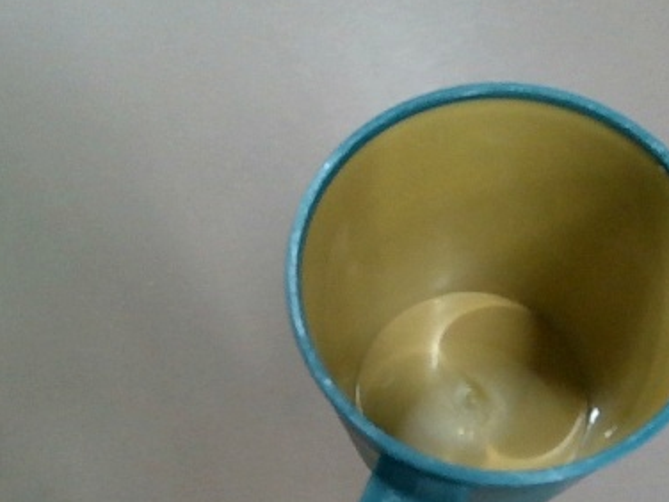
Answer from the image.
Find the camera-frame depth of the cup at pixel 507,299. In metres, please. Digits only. 0.189
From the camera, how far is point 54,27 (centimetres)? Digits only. 48.4
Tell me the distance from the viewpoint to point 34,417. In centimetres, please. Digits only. 38.4
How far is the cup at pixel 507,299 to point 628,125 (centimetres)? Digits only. 7.5
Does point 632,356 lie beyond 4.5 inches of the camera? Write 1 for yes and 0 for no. 1
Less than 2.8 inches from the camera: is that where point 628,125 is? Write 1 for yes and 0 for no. 0
